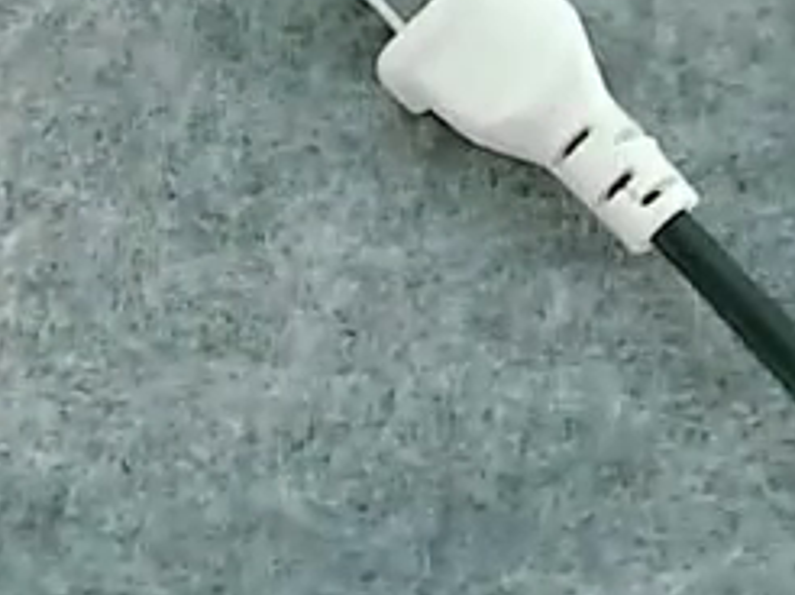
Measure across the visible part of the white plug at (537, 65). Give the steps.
True span ≈ 1.9 cm
Endpoints: (448, 122), (588, 34)
Span in pixels = √((588 - 448)² + (122 - 34)²) = 165 px
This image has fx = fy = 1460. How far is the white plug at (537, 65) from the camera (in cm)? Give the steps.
Depth = focal length · true span / span in pixels = 1460 · 1.9 / 165 = 16.8 cm
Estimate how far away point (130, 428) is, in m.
0.177
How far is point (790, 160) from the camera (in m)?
0.179
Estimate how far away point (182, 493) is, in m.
0.176
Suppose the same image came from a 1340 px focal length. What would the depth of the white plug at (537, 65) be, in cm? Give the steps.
Depth = focal length · true span / span in pixels = 1340 · 1.9 / 165 = 15.4 cm
